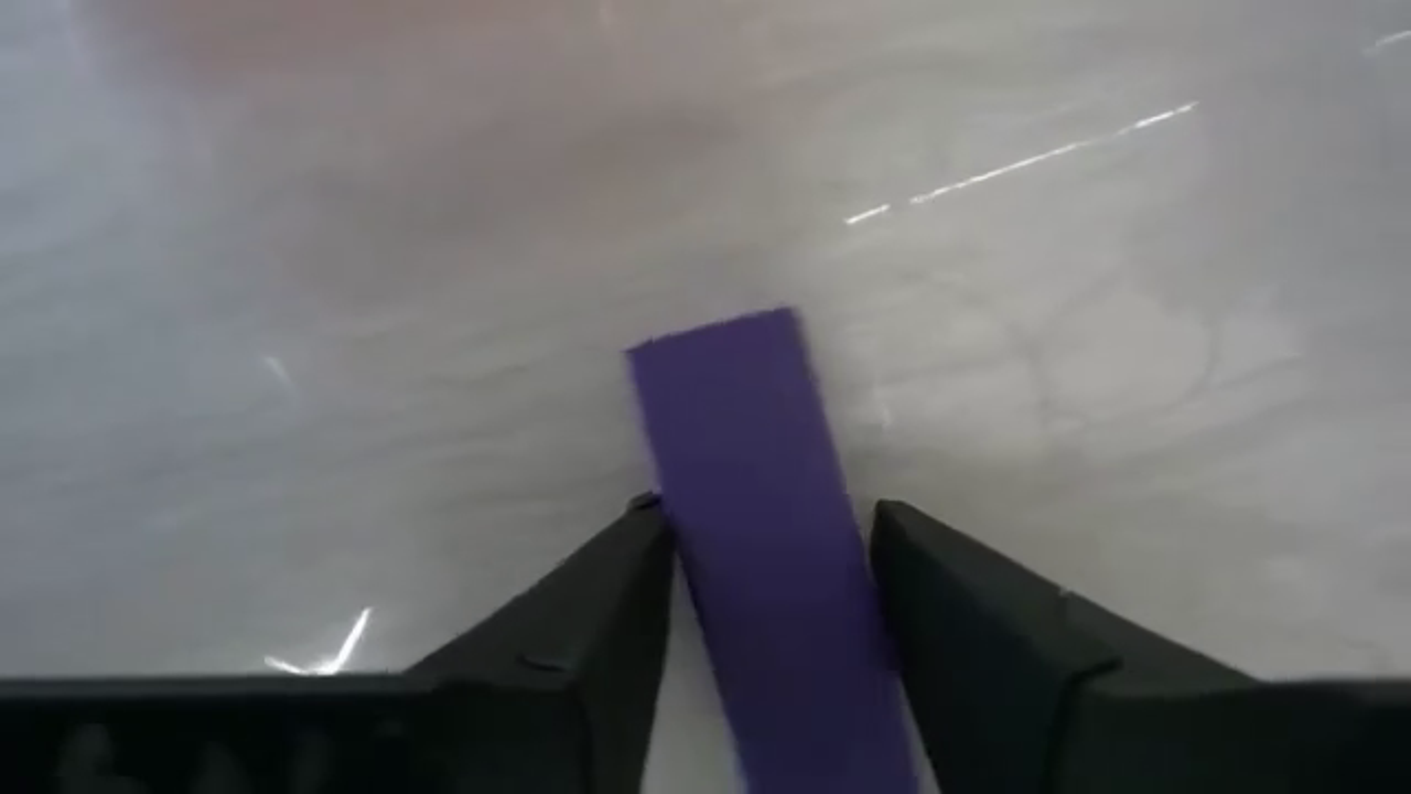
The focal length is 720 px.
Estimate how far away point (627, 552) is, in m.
0.084
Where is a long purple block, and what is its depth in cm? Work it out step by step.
Location: (728, 395)
Edges: (692, 592), (859, 544)
Size in pixels = sqrt((859 - 692)^2 + (592 - 544)^2) = 174 px
Physical size ≈ 2.3 cm
Distance from the camera = focal length * physical size / size in pixels = 720 * 2.3 / 174 = 9.5 cm
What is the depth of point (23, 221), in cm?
11.2
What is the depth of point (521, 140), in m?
0.111
